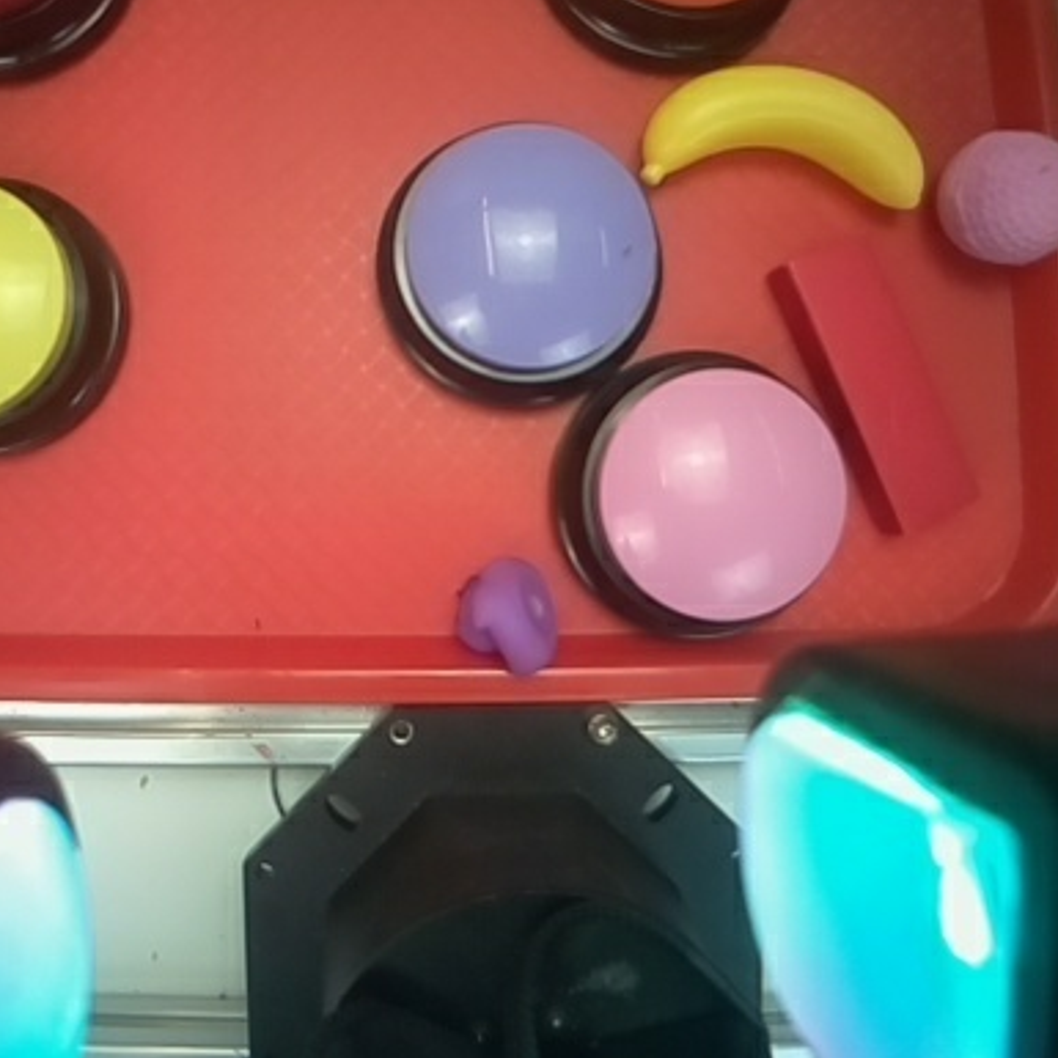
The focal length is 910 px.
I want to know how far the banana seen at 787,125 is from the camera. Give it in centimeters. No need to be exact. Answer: 27 centimeters
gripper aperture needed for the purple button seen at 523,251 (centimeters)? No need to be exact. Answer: 8 centimeters
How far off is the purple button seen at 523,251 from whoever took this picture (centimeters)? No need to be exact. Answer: 25 centimeters
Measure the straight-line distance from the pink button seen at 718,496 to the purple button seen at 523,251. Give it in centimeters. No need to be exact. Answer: 9 centimeters
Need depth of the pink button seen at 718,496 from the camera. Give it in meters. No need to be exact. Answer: 0.25 meters
